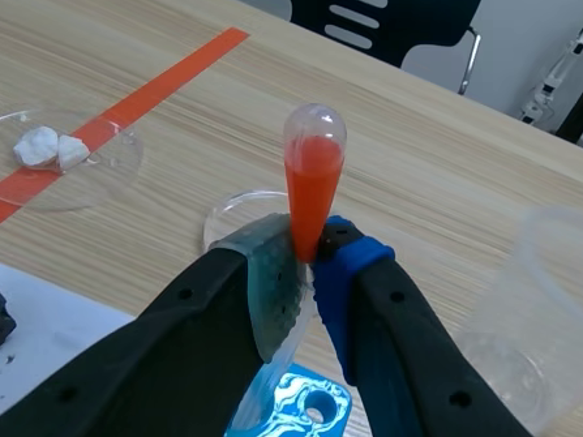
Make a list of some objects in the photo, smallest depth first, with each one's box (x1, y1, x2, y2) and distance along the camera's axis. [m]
- white chunk: [13, 127, 59, 168]; 0.272 m
- white chunk: [57, 136, 90, 172]; 0.281 m
- clear plastic cup: [203, 190, 316, 429]; 0.300 m
- clear petri dish: [203, 189, 288, 250]; 0.300 m

